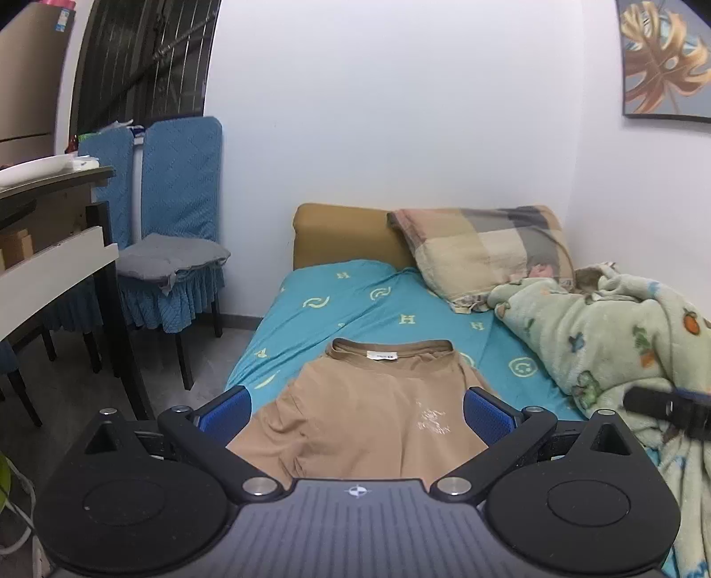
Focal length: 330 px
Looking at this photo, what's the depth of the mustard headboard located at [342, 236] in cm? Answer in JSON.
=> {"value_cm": 109.0}
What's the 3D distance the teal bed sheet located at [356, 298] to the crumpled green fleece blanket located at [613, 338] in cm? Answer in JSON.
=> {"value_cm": 61.1}
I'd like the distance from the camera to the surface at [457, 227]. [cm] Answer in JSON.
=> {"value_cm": 101.0}
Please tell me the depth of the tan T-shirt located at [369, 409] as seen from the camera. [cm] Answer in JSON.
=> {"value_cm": 46.0}
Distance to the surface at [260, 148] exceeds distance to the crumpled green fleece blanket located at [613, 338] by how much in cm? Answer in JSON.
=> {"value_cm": 62.1}
